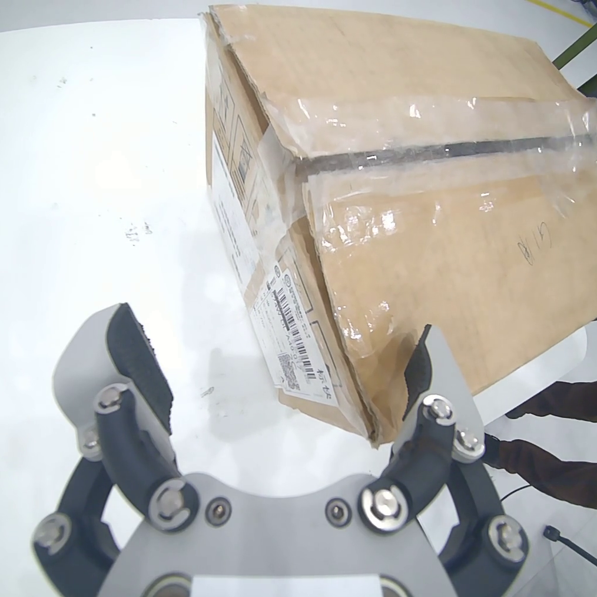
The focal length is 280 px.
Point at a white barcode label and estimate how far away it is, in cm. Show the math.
Pixel: (289, 346)
Endpoints: (264, 282), (310, 399)
Span in pixels = √((310 − 264)² + (399 − 282)²) = 126 px
Actual span ≈ 8.3 cm
Depth = focal length × actual span / span in pixels = 280 × 8.3 / 126 = 18.4 cm
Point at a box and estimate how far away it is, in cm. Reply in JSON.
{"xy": [399, 175], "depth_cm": 13.4}
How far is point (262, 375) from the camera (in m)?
0.276
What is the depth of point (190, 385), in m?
0.257
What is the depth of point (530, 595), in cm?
101.5
